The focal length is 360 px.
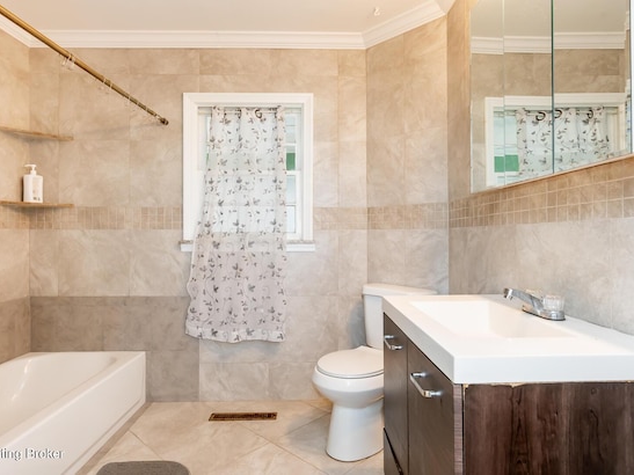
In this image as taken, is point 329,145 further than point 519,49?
Yes

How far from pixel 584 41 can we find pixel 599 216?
51cm

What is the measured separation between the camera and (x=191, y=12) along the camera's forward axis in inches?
88.9

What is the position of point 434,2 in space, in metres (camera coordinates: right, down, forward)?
(0.72, -1.44, 2.20)

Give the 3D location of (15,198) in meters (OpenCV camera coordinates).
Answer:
(-2.01, -0.26, 2.33)

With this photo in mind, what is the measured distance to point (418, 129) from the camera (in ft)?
7.53

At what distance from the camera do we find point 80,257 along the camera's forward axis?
249 cm

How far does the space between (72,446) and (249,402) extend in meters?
1.15

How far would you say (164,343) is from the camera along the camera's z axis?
251cm

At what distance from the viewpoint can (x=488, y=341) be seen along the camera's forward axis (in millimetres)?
841

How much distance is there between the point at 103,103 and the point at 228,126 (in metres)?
0.90

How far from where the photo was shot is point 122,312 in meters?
2.50

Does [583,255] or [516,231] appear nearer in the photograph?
[583,255]

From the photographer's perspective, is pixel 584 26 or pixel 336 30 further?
pixel 336 30

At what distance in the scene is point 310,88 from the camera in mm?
2540

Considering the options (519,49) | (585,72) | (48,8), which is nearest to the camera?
(585,72)

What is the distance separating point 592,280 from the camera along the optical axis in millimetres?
1077

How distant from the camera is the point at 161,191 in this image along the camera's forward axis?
8.24 feet

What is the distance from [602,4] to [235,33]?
217 centimetres

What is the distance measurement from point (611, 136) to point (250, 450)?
2107 millimetres

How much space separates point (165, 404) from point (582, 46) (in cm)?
289

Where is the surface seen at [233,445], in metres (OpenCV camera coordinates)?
(-0.48, 1.18, 2.02)

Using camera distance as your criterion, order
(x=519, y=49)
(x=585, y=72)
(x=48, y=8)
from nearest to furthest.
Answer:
(x=585, y=72)
(x=519, y=49)
(x=48, y=8)
